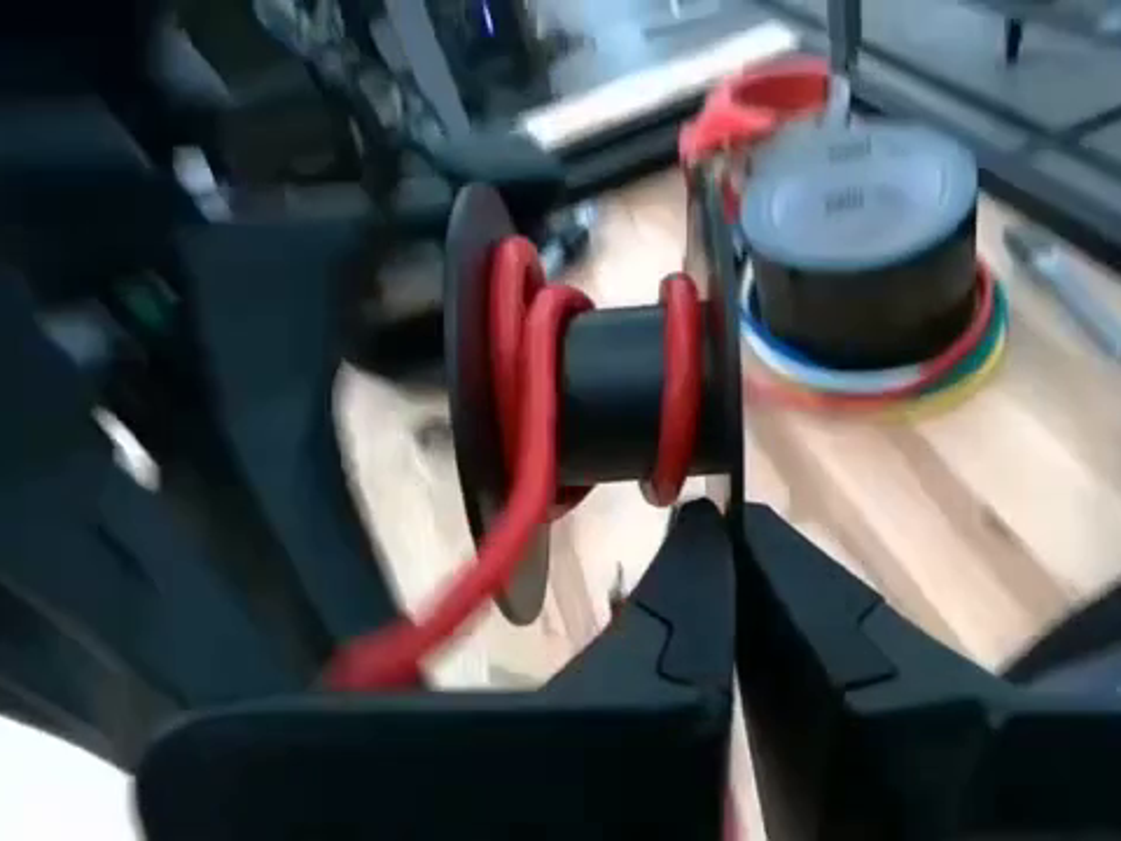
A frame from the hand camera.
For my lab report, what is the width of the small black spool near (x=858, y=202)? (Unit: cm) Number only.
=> 10
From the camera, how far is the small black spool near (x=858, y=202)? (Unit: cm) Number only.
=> 35
